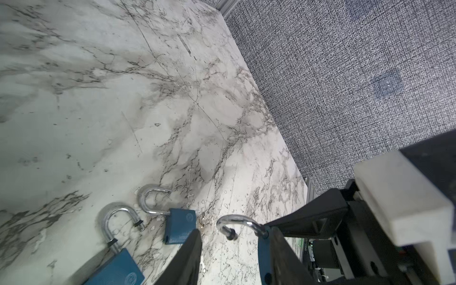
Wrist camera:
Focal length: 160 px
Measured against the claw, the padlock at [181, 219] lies left.
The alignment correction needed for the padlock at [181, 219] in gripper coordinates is 6.5 cm to the left and 7.6 cm down.
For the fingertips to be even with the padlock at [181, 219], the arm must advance 7.8 cm.
